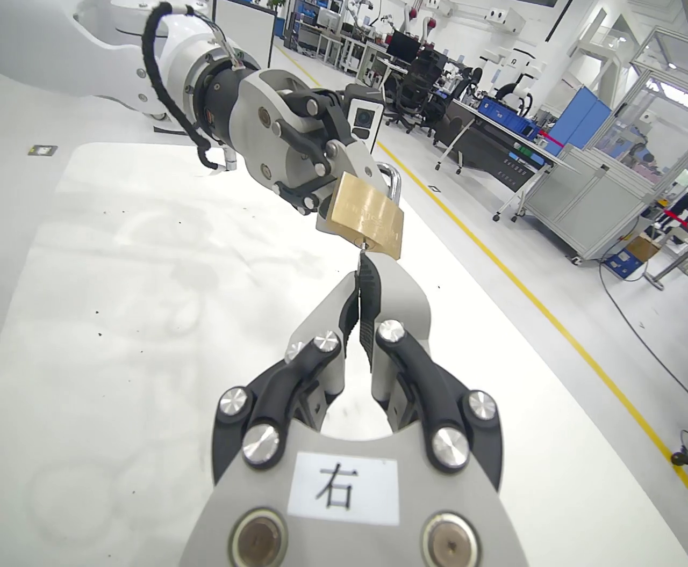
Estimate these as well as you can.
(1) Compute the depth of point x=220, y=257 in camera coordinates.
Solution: 12.9in
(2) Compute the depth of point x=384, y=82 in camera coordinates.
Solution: 173.3in
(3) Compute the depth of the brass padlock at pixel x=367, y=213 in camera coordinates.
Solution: 5.5in
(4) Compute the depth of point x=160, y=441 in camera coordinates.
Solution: 7.3in
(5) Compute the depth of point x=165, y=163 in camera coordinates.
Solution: 17.2in
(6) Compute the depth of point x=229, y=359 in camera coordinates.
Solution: 9.6in
